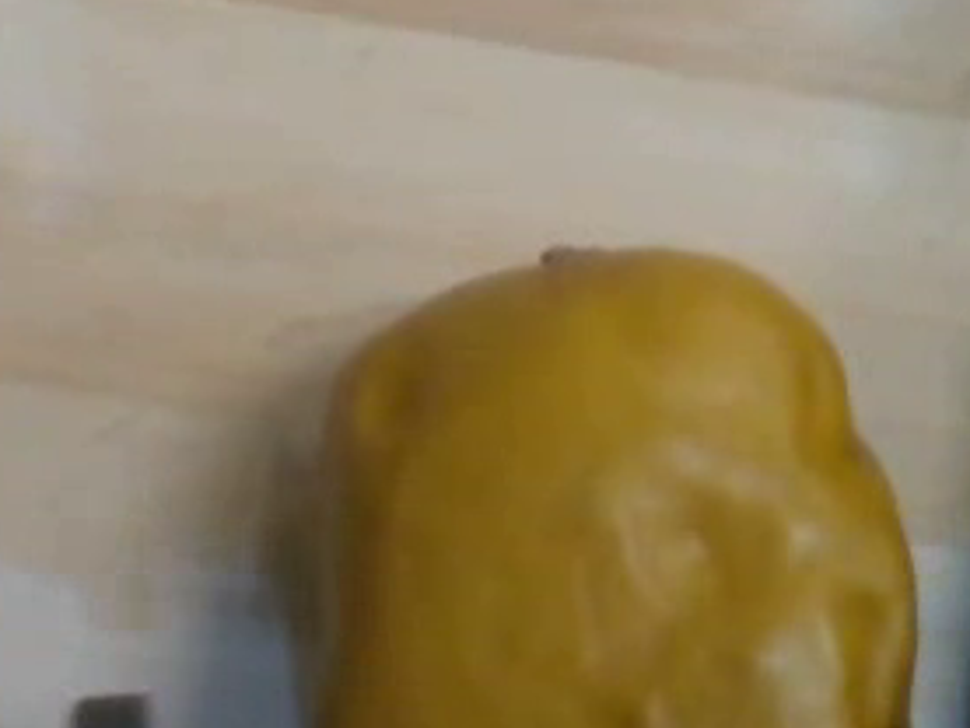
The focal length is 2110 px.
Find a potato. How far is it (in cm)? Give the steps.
Position in the image: (628, 656)
Edges: (307, 685), (916, 658)
Apparent size = √((916 − 307)² + (685 − 658)²) = 610 px
Physical size ≈ 5.5 cm
Distance = focal length × physical size / apparent size = 2110 × 5.5 / 610 = 19.0 cm
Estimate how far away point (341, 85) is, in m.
0.241
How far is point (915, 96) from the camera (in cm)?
24.1
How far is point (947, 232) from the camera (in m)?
0.239
